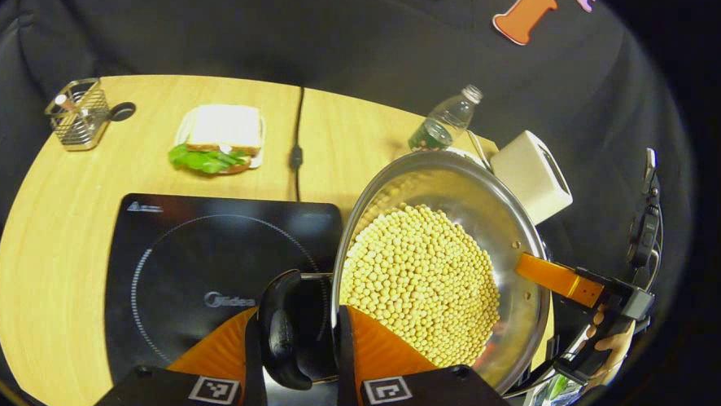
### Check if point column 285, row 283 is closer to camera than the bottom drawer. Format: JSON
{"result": null}

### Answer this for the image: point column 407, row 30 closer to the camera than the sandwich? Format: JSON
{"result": false}

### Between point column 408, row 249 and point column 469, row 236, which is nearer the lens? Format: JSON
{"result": "point column 408, row 249"}

